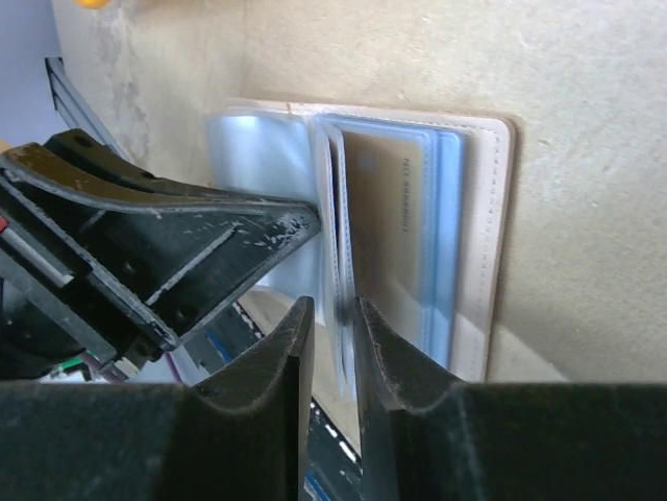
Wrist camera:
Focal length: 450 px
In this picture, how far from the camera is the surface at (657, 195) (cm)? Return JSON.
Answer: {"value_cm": 10.1}
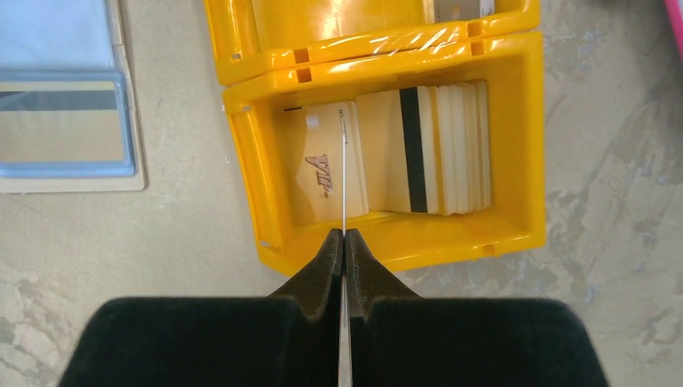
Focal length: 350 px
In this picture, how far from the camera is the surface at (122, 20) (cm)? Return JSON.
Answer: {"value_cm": 23.4}
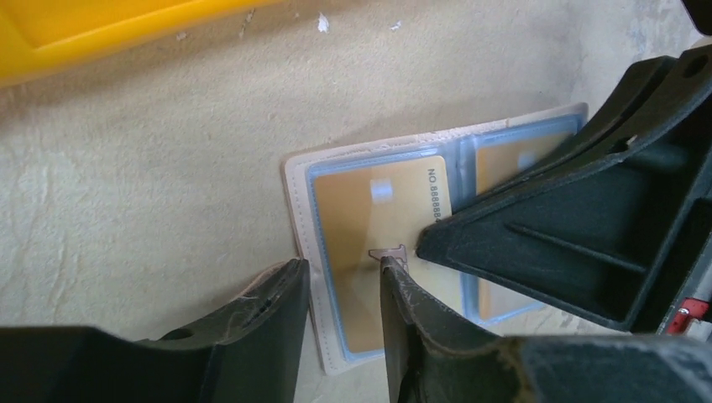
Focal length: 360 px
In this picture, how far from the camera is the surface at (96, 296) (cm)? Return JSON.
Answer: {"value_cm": 11.5}
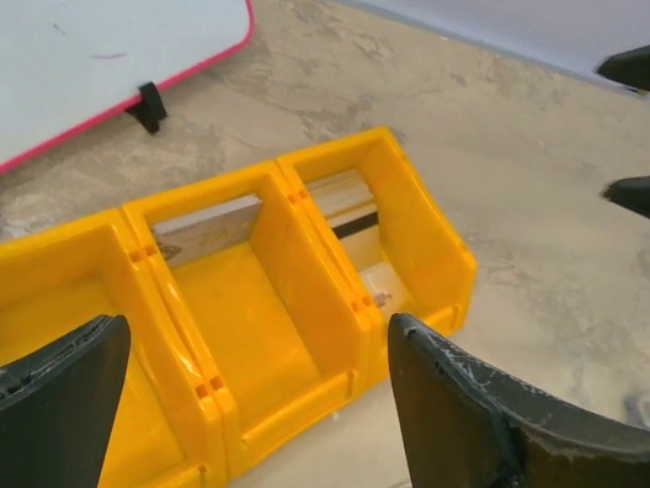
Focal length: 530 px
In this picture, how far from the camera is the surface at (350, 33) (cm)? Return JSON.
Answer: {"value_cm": 61.2}
